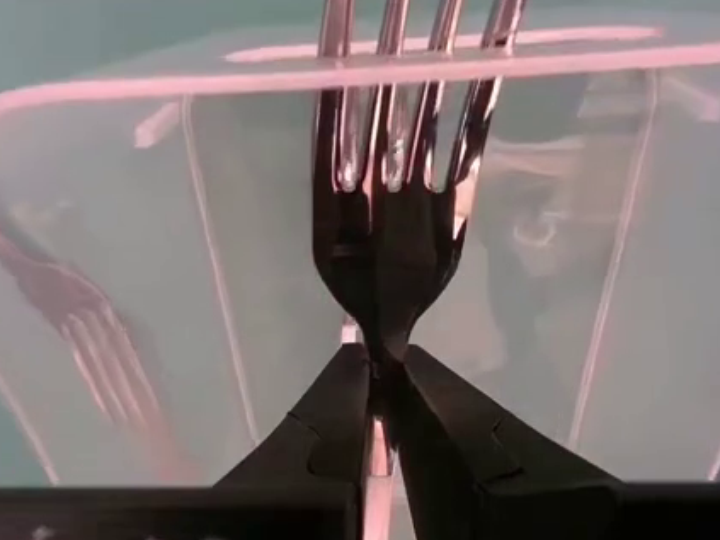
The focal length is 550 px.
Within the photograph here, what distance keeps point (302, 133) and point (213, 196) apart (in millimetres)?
33

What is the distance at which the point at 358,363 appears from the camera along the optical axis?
3.72 inches

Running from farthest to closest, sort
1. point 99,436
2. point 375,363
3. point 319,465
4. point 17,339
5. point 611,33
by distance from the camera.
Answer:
point 99,436, point 17,339, point 611,33, point 375,363, point 319,465

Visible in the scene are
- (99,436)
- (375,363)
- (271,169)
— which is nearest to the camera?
(375,363)

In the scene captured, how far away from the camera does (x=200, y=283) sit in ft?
0.576

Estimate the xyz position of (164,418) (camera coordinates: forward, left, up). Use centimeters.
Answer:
(21.1, 7.6, -5.7)

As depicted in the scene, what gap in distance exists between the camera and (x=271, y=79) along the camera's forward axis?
131mm

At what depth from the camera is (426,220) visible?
10.0 centimetres

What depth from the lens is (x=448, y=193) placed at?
10.0 centimetres

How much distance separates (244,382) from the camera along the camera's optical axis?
19.9 cm

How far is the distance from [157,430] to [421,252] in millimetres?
161

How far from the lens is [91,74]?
139 millimetres

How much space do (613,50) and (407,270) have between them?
7.9 cm

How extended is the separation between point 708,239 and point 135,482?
0.231 meters

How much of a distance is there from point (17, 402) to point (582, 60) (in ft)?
0.736

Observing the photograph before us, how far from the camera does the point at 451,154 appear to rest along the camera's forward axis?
10.1 centimetres

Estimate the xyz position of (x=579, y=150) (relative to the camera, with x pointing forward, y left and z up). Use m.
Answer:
(0.147, -0.057, 0.031)

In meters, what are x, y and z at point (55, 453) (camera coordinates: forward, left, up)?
(0.225, 0.128, -0.077)

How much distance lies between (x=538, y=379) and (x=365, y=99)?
0.425 feet

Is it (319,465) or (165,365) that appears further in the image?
(165,365)

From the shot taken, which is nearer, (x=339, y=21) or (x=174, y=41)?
(x=339, y=21)

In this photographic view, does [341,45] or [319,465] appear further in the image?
[341,45]

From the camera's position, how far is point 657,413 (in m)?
0.194
